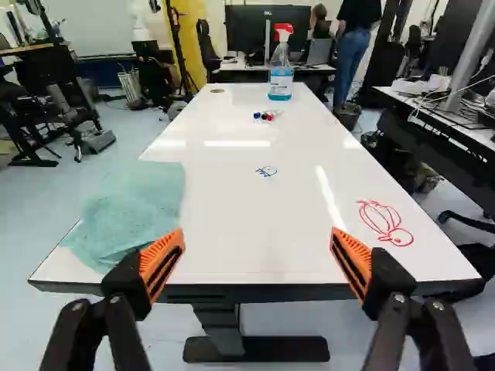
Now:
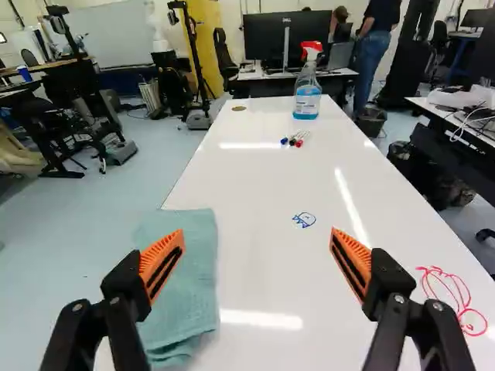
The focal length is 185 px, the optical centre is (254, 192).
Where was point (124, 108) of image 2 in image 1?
[103, 99]
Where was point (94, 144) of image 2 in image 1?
[69, 130]
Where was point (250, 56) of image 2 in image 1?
[232, 47]
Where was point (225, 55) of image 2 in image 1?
[208, 47]
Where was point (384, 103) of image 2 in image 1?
[361, 102]
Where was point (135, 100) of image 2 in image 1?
[115, 91]
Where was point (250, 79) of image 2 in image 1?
[232, 70]
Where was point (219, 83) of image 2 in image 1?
[202, 76]
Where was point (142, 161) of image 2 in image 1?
[120, 150]
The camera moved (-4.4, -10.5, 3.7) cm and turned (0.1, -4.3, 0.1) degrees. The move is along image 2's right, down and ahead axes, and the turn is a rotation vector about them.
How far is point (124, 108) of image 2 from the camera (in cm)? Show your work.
In image 1: (103, 99)
Lens distortion: small
Corrected for the turn = (103, 99) rotated by (-0.1, 4.3, -0.1) degrees = (125, 105)
Disparity in y = 105 - 108 = -3 px, too small to triangulate
Depth ≈ 377.1 cm
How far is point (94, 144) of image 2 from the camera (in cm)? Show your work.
In image 1: (69, 130)
Lens distortion: small
Corrected for the turn = (69, 130) rotated by (-0.1, 4.3, -0.1) degrees = (95, 135)
Disparity in y = 135 - 144 = -9 px, too small to triangulate
Depth ≈ 190.6 cm
